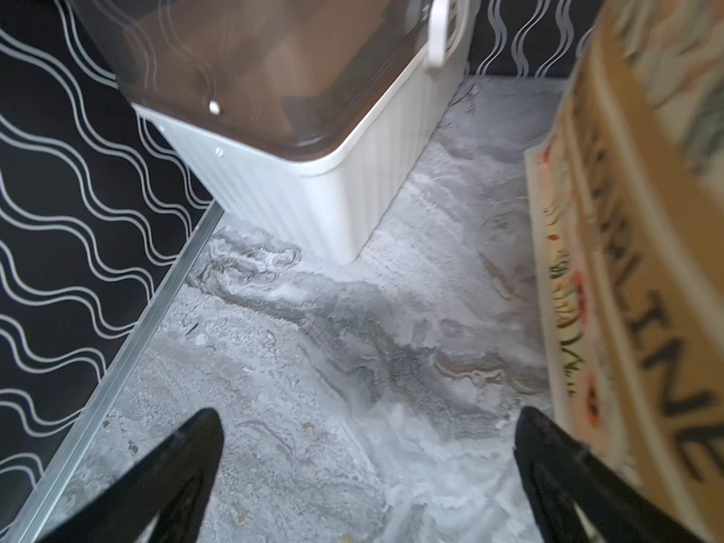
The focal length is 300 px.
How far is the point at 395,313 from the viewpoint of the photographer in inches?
10.29

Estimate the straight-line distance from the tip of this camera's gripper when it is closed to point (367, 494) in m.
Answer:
0.142

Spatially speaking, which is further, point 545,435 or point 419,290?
point 419,290

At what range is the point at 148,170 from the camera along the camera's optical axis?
12.71 inches

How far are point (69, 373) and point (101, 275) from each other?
0.084 metres

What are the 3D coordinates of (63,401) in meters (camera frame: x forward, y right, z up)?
(0.283, -0.265, -0.108)

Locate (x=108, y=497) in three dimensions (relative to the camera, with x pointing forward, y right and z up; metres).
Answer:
(0.069, -0.054, -0.046)

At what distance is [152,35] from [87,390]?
30.6 centimetres

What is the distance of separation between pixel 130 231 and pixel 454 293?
325 mm

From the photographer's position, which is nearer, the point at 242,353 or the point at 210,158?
the point at 210,158

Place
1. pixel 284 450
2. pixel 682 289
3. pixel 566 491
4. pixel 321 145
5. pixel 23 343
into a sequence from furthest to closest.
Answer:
pixel 23 343 > pixel 284 450 > pixel 321 145 > pixel 682 289 > pixel 566 491

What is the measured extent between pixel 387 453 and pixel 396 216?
0.196 metres

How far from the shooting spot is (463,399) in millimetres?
224

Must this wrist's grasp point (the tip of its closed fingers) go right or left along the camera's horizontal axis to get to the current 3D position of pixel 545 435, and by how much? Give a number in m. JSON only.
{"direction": "right", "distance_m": 0.042}

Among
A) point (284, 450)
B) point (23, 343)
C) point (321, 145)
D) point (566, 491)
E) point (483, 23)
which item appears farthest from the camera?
point (483, 23)

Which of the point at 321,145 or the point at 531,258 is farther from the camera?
the point at 531,258

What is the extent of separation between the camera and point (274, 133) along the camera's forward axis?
0.162 m

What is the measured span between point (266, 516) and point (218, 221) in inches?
10.42

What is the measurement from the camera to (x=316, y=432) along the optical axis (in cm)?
22.7

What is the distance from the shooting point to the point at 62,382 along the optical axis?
0.916 feet

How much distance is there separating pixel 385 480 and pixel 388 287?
0.134 meters

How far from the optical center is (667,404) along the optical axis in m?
0.104

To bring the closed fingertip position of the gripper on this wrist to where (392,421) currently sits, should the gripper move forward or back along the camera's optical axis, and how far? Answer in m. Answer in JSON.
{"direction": "forward", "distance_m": 0.126}

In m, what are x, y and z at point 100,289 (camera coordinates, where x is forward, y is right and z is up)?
(0.296, -0.248, -0.015)

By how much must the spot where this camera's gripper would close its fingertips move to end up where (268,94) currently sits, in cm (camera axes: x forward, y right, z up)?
(4.8, -4.8, 12.6)

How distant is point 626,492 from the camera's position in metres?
0.061

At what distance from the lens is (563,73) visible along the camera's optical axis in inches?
15.85
